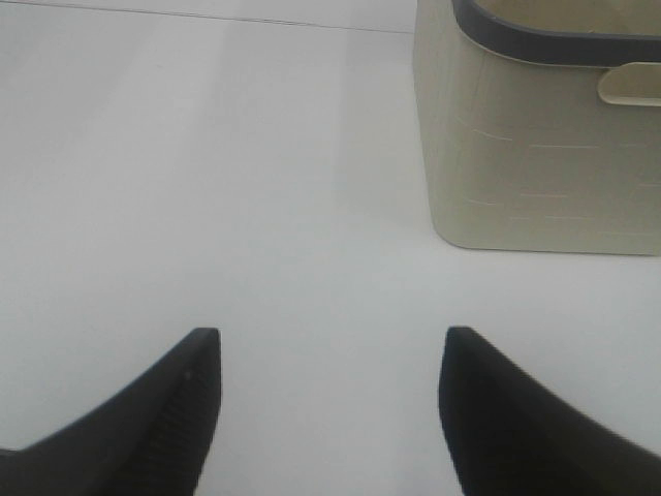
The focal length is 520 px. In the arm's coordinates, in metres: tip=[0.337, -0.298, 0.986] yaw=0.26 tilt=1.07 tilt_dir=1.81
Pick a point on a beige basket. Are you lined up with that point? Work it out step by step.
Beige basket: at (537, 155)
Spot straight below the gripper: below the picture
Gap right in the picture ≈ 0.155 m
Gap up in the picture ≈ 0.221 m
Picture right, in the arm's axes = (cos(yaw), sin(yaw)) = (cos(0.26), sin(0.26)) = (0.966, 0.257)
Picture up, in the arm's axes = (-sin(yaw), cos(yaw)) = (-0.257, 0.966)
Move = gap right · picture right + gap up · picture up = 0.155 · (0.966, 0.257) + 0.221 · (-0.257, 0.966) = (0.093, 0.253) m
Goal = tip + move = (0.337, -0.298) + (0.093, 0.253) = (0.430, -0.045) m
Length of the move = √(0.093² + 0.253²) = 0.270 m
Lined up (within 0.02 m)? 0.270 ≥ 0.02, so no
